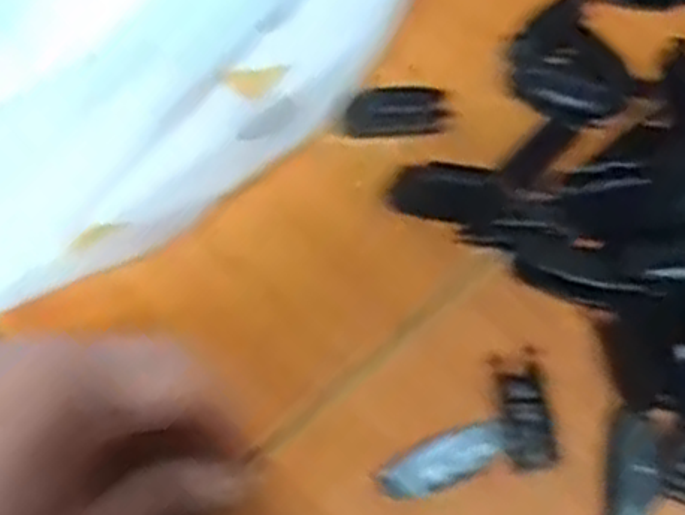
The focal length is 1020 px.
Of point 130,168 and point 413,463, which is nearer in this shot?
point 413,463

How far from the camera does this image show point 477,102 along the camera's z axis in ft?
1.457

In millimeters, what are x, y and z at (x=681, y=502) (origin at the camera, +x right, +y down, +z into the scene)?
(124, 89, 360)

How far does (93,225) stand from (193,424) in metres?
0.139

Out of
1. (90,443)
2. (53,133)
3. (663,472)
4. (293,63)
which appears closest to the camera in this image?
(90,443)

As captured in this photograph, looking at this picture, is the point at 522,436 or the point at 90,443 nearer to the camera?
the point at 90,443

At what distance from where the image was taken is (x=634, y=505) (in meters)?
0.362

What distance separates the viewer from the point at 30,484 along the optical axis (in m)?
0.285

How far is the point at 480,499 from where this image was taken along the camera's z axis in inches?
14.60

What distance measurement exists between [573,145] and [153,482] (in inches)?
9.07

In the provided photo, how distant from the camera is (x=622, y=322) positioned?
39.4 cm

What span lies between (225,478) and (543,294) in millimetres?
157

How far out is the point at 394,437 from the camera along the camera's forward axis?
38.4 centimetres

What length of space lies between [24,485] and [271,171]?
7.19 inches

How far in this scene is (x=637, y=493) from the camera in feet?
1.191

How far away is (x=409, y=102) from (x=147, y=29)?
0.114 metres

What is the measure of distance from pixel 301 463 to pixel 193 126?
0.162m

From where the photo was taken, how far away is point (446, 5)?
0.492 m

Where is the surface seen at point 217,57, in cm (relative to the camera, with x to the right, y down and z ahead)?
(-5.4, -8.7, 45.5)

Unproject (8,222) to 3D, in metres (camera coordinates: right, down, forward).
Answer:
(-0.134, -0.014, 0.419)

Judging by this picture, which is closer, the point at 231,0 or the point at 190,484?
the point at 190,484

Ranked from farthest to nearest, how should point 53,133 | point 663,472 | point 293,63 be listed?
point 293,63, point 53,133, point 663,472

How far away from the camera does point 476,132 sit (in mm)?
437
